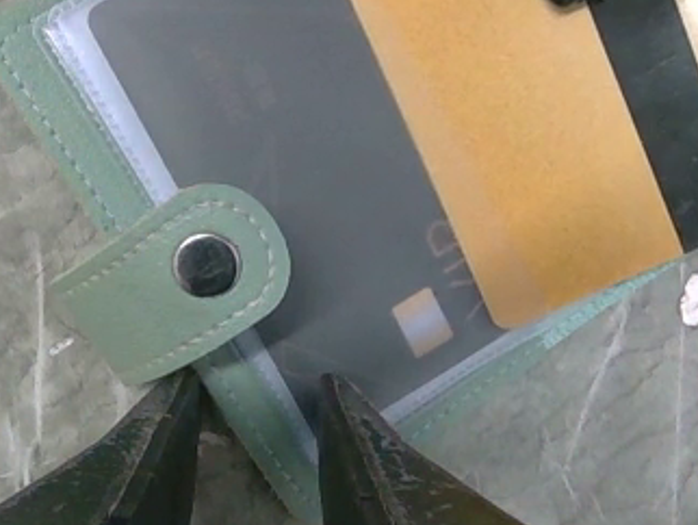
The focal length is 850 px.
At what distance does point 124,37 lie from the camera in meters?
0.138

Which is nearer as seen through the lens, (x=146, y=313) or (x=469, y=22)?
(x=146, y=313)

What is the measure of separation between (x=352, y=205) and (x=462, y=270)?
0.024 metres

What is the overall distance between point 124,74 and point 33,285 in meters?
0.039

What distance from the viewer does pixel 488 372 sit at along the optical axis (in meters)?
0.163

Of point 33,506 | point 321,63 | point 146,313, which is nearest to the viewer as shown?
point 33,506

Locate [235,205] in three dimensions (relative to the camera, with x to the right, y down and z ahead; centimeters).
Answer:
(-1.6, -0.8, 12.0)

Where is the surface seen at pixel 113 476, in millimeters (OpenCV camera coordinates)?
(-27, 24, 94)

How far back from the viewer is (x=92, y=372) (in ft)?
0.477

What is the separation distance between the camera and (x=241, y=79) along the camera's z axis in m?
0.144

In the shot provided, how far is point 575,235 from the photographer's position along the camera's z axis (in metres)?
0.156

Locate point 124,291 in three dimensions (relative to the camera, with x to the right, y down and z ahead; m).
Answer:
(-0.034, 0.004, 0.124)

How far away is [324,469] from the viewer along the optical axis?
136mm

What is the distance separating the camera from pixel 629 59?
0.492ft

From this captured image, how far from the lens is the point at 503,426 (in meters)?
0.169

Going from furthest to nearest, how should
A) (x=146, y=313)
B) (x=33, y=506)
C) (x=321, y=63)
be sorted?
(x=321, y=63) → (x=146, y=313) → (x=33, y=506)

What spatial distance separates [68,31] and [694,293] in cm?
13.1

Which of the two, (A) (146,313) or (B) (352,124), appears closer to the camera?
(A) (146,313)

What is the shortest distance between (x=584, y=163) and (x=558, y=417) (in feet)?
0.169

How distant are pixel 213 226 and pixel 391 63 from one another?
1.93 inches

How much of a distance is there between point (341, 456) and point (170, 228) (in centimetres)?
4.0

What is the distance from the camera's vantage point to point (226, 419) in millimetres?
151
